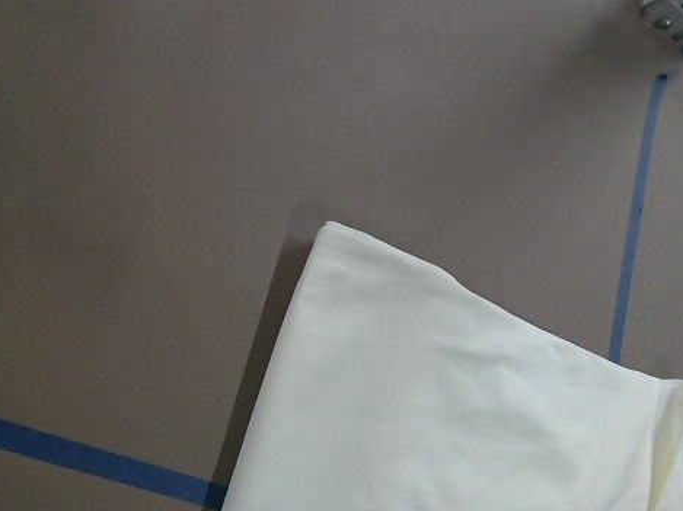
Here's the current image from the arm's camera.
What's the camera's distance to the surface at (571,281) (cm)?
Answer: The surface at (571,281) sits 39.9 centimeters from the camera.
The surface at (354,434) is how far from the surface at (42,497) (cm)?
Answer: The surface at (354,434) lies at a distance from the surface at (42,497) of about 13.3 centimeters.
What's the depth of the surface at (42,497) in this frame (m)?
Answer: In this image, the depth of the surface at (42,497) is roughly 0.241 meters.
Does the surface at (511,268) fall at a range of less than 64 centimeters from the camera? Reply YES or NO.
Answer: YES
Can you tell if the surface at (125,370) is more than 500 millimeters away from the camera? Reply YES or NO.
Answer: NO
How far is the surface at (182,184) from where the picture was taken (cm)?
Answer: Relative to the camera, the surface at (182,184) sits at a depth of 29.1 centimeters.
